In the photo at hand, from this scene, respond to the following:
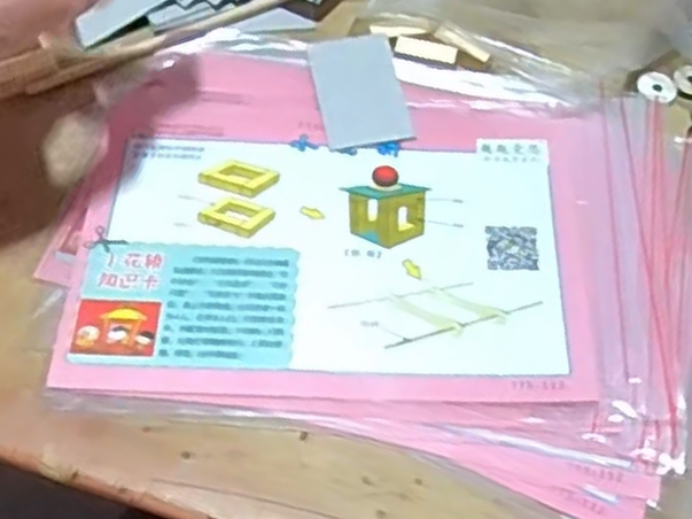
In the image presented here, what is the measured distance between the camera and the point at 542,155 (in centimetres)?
38.5

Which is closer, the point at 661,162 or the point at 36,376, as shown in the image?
the point at 36,376

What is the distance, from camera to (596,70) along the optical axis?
1.351 ft

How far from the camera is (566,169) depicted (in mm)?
379

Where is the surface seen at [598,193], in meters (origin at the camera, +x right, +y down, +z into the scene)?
(0.111, -0.029, 0.372)

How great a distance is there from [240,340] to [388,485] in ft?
0.27

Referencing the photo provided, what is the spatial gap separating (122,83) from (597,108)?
0.730 ft

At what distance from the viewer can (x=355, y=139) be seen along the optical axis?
1.278 feet

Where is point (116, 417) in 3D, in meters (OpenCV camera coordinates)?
(-0.085, 0.059, 0.323)

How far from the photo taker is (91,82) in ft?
1.34

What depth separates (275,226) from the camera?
367 millimetres

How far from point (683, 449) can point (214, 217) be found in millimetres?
209

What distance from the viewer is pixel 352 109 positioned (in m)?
0.40

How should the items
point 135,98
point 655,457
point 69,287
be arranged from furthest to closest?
1. point 135,98
2. point 69,287
3. point 655,457

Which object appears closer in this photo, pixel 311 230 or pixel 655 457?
pixel 655 457

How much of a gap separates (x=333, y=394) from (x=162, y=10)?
0.21m

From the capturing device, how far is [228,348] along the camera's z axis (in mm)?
338

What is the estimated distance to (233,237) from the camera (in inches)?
14.35

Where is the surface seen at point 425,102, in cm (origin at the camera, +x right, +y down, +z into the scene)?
(3.7, -7.3, 39.9)

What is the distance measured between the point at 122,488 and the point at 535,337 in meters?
0.17

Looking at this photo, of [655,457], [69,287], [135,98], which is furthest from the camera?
[135,98]

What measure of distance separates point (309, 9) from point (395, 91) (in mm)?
68

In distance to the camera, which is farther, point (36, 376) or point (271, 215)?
point (271, 215)
